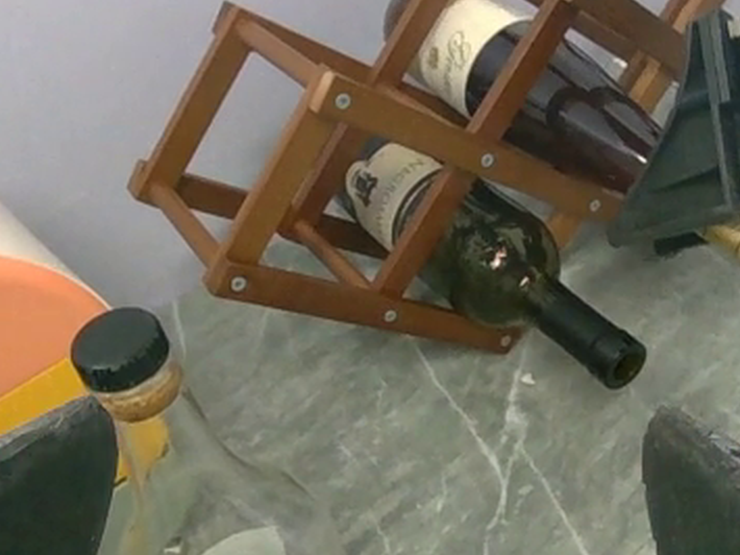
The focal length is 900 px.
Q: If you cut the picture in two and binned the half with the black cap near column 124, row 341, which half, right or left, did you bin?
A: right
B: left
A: B
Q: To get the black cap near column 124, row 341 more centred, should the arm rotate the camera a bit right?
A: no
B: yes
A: A
